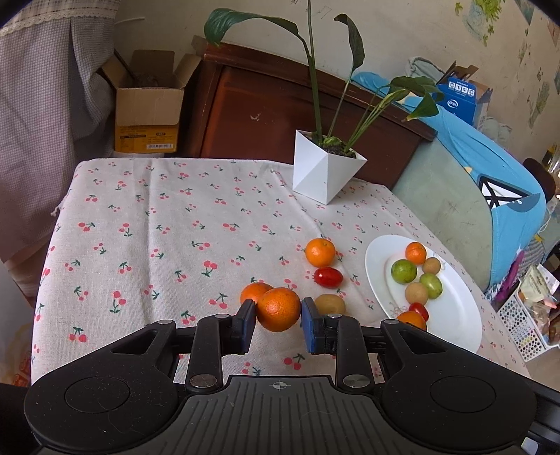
<question>in the picture how much farther away the white faceted planter located at [324, 168] is than the tan fruit located at [330, 303]</question>
<answer>~5.1 inches.</answer>
<question>Tell me the distance between the camera and the pale tablecloth located at [168, 224].</question>
<answer>~9.6 inches.</answer>
<question>Where along the depth axis is the dark brown wooden headboard located at [252, 109], counting from the camera?</question>
<answer>~13.3 inches.</answer>
<question>Find the depth of the open cardboard box located at [149, 109].</question>
<answer>~14.8 inches.</answer>
<question>Depth comparison between point [284, 295] and point [140, 109]: which is farther?</question>
<answer>Point [140, 109].</answer>
<question>Guess how far point [365, 291] is from the lens.</question>
<answer>~10.8 inches.</answer>
